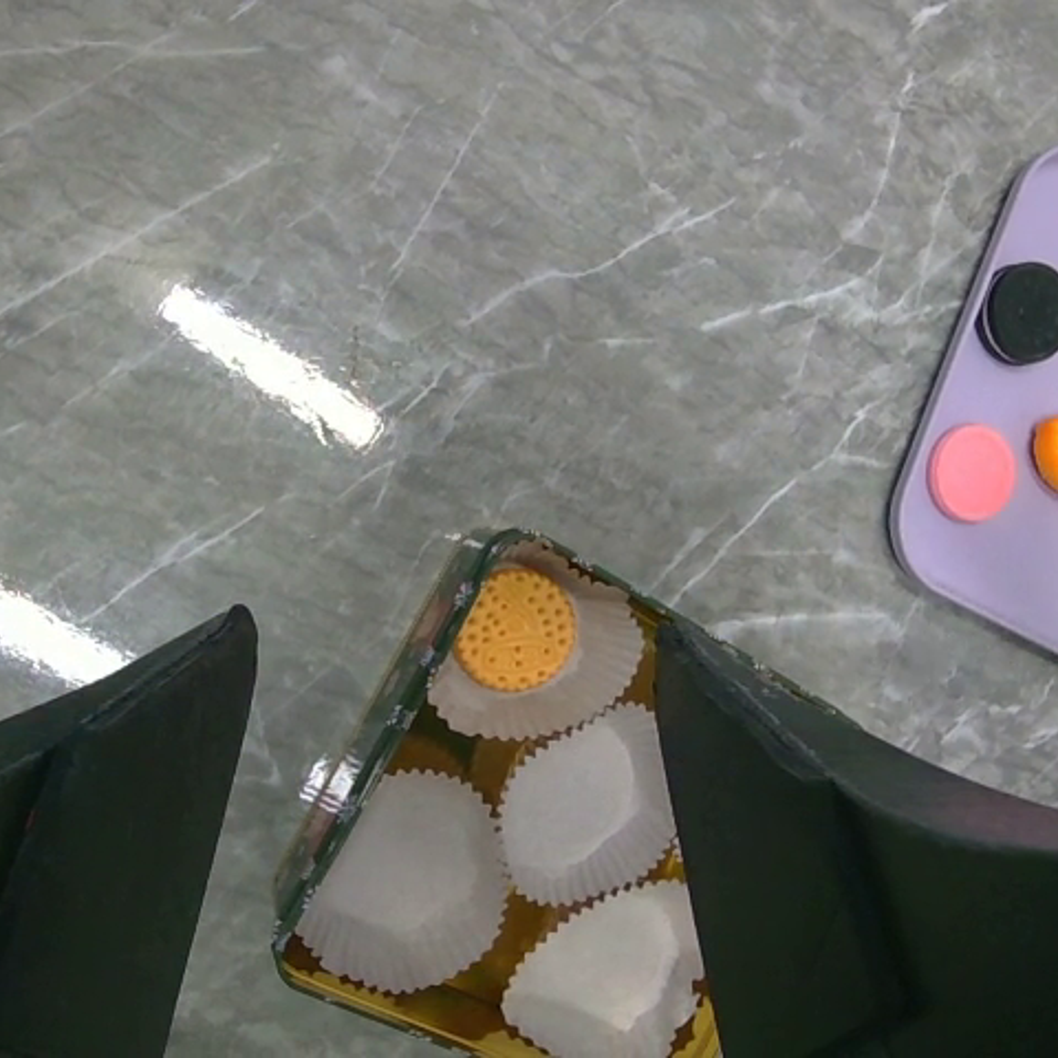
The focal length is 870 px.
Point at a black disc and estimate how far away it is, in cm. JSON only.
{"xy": [1026, 320], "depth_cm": 38.8}
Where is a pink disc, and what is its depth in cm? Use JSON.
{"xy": [970, 461], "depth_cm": 39.0}
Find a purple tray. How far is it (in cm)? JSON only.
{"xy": [1054, 574], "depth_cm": 41.1}
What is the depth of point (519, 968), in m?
0.328
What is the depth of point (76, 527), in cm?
30.8
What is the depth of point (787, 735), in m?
0.094
